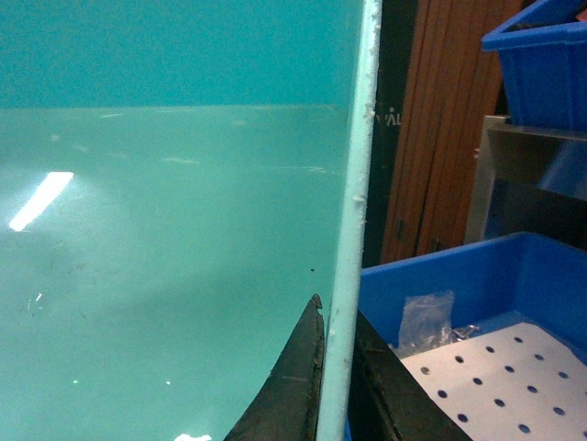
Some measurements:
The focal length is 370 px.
The shelved blue bin seen at <541, 64> is at a depth of 20.2in.
The camera is separated from the point at <84, 231> by 7.1in.
The camera sees the point at <261, 287> at a depth of 6.4in.
Comparing the point at <205, 261> and the perforated white sheet seen at <495, 377>, the more distant object is the perforated white sheet seen at <495, 377>.
